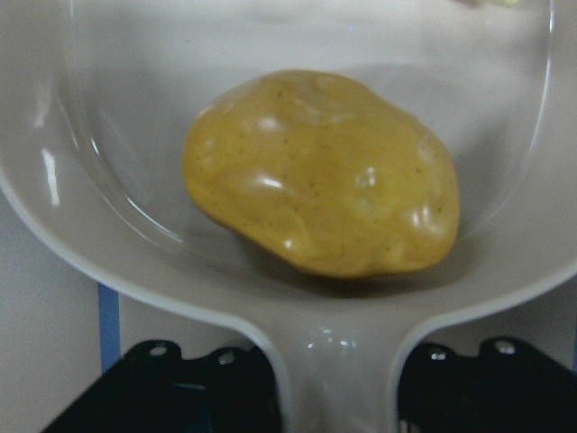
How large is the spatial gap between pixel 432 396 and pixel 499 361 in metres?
0.017

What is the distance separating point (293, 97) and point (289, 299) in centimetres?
6.4

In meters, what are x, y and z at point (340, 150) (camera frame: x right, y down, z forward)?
(0.013, -0.019, 0.120)

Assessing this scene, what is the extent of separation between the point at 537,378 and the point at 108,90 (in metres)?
0.167

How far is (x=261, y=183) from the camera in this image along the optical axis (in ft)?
0.394

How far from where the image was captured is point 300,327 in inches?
4.10

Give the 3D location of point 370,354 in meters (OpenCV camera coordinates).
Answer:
(0.017, 0.033, 0.098)

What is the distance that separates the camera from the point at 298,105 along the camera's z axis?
12.5 centimetres

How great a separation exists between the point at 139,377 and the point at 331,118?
0.084 meters

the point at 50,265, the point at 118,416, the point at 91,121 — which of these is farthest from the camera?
the point at 50,265

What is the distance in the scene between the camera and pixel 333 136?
12.2 centimetres

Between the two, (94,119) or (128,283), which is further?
(94,119)

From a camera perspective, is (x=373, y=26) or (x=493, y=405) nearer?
(x=493, y=405)

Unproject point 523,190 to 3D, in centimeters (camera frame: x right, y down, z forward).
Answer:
(9.0, -1.0, 16.7)

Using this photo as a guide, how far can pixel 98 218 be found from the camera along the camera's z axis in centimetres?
15.0

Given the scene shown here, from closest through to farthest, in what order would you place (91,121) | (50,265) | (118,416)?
1. (118,416)
2. (91,121)
3. (50,265)

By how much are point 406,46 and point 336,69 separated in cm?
3.0

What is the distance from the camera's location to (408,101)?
18.6 cm

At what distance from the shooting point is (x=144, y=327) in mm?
204

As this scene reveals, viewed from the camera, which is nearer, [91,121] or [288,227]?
[288,227]

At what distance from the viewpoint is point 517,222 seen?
0.533 feet

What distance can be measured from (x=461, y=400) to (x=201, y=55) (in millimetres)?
150

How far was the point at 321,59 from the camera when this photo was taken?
182mm
